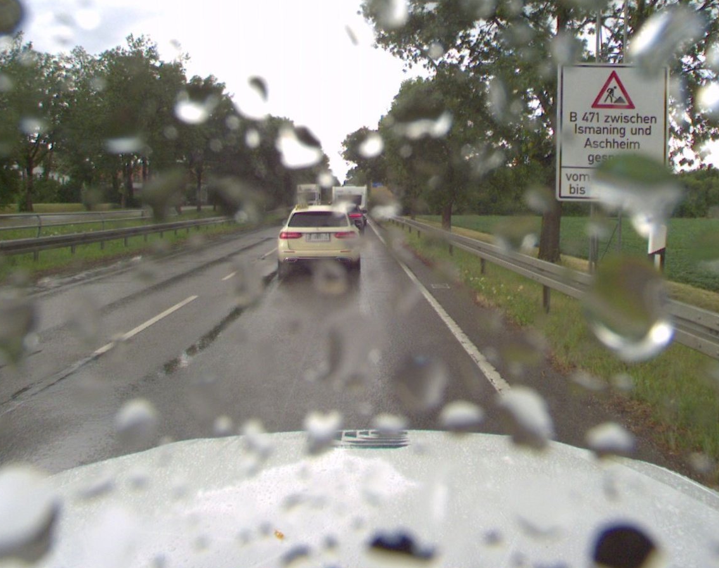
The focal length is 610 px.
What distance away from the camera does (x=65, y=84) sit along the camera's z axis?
49.0m

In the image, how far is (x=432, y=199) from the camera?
3407 cm

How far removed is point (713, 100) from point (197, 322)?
14.1 metres

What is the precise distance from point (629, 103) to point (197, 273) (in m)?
9.26

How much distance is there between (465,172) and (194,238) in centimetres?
1511

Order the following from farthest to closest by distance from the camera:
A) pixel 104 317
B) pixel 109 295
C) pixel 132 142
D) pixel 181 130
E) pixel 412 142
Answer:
pixel 181 130, pixel 132 142, pixel 412 142, pixel 109 295, pixel 104 317

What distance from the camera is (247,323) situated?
7840mm

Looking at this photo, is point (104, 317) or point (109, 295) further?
point (109, 295)

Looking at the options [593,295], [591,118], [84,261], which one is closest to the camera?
[593,295]

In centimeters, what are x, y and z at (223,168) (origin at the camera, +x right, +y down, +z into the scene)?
(-1377, -1154, 6052)

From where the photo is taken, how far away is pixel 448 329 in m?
7.20

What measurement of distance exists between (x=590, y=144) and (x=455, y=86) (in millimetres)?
8503

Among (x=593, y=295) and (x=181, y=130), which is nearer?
(x=593, y=295)

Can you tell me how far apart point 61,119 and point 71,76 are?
5.43 meters

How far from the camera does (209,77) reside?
180 feet

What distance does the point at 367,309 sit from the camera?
28.6 ft

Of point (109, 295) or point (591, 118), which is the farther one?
point (591, 118)

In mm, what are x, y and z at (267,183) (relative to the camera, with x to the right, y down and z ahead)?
(-10061, -10781, 65224)

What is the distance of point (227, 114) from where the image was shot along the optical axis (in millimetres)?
53702

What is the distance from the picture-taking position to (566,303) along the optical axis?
8.92 metres

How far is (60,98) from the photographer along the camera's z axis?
1810 inches

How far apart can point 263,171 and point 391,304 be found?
50037mm

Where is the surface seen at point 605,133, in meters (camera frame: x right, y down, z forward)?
(4.45, -2.71, 10.97)
